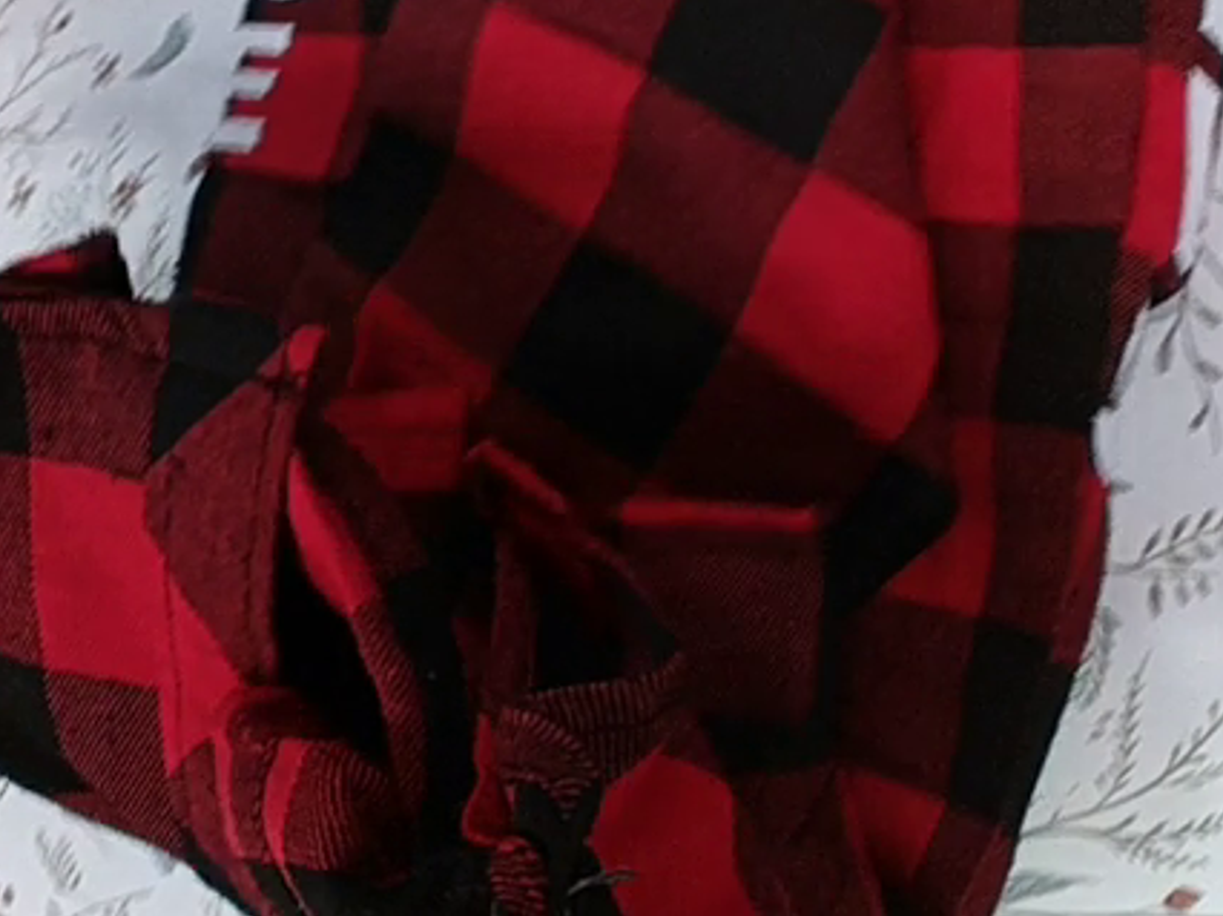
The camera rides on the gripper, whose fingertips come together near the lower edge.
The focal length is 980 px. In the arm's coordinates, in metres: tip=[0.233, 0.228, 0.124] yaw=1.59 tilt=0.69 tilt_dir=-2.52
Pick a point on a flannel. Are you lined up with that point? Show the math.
Flannel: at (567, 188)
Spot straight below the gripper: (631, 798)
Offset right in the picture ≈ -0.032 m
Offset up in the picture ≈ 0.104 m
Picture right, in the arm's axes = (cos(yaw), sin(yaw)) = (cos(1.59), sin(1.59)) = (-0.019, 1.000)
Picture up, in the arm's axes = (-sin(yaw), cos(yaw)) = (-1.000, -0.019)
Move = offset right · picture right + offset up · picture up = -0.032 · (-0.019, 1.000) + 0.104 · (-1.000, -0.019) = (-0.103, -0.034) m
Goal = tip + move = (0.233, 0.228) + (-0.103, -0.034) = (0.130, 0.194) m
Distance to move = √((-0.103)² + (-0.034)²) = 0.108 m
Lined up (within 0.02 m)? 0.108 ≥ 0.02, so no
